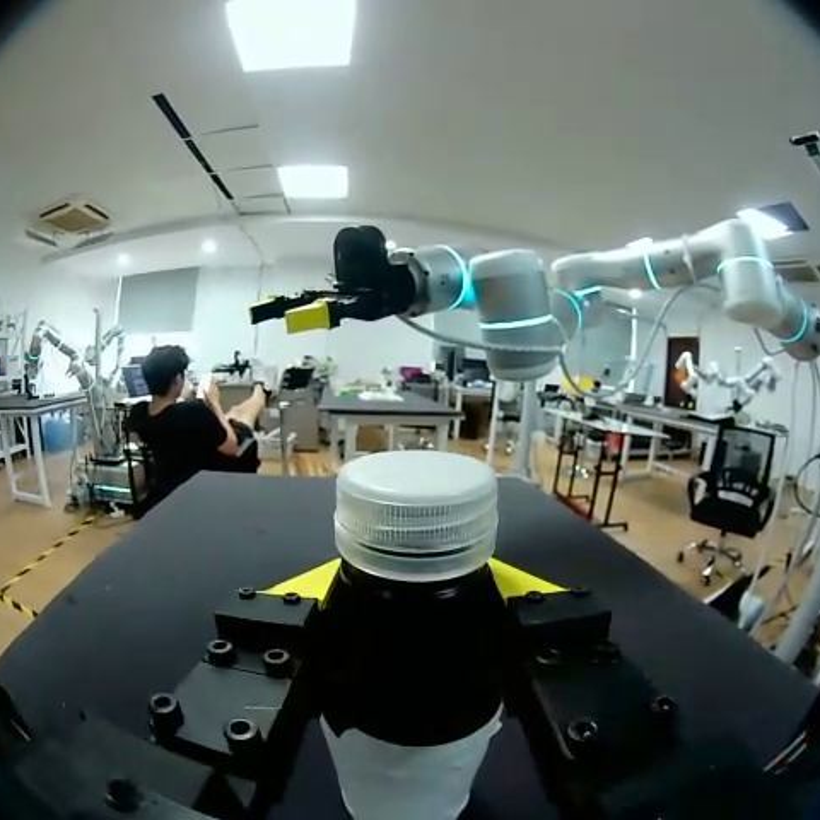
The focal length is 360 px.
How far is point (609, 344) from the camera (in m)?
4.512
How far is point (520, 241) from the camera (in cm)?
323.1
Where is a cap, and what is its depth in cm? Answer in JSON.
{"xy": [415, 509], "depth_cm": 8.0}
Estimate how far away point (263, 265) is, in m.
3.886
